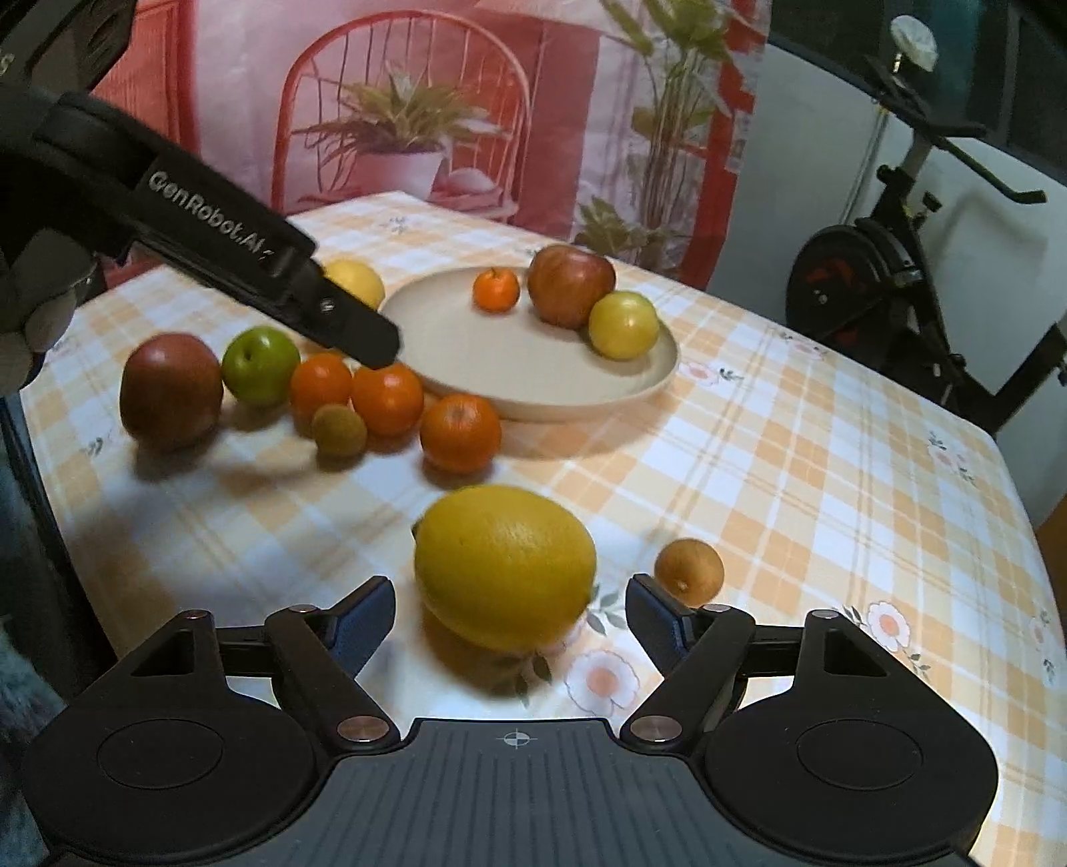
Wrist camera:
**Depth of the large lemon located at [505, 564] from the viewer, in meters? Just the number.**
0.127

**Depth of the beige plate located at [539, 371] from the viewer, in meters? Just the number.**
0.308

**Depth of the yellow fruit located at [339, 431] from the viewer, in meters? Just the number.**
0.226

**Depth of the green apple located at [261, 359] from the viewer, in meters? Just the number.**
0.235

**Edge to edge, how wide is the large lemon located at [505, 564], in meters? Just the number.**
0.051

